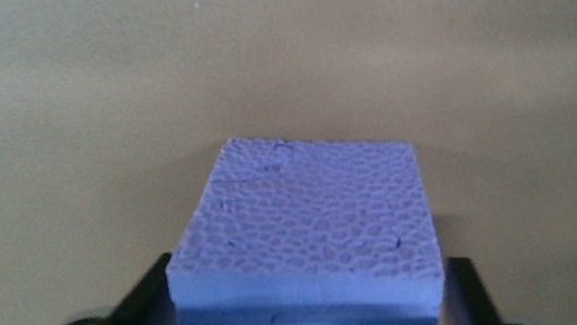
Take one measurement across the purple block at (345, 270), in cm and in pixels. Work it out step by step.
Real span ≈ 5.8 cm
Opposite edges: (167, 268), (443, 272)
Span in the image = √((443 - 167)² + (272 - 268)²) = 276 px
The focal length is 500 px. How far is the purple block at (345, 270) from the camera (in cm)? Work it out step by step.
Distance from the camera = focal length · real span / span in the image = 500 · 5.8 / 276 = 10.5 cm
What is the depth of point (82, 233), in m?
0.17
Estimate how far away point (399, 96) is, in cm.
15.1
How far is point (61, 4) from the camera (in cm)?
14.0
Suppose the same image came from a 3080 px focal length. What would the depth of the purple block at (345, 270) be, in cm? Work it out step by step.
Distance from the camera = focal length · real span / span in the image = 3080 · 5.8 / 276 = 64.7 cm
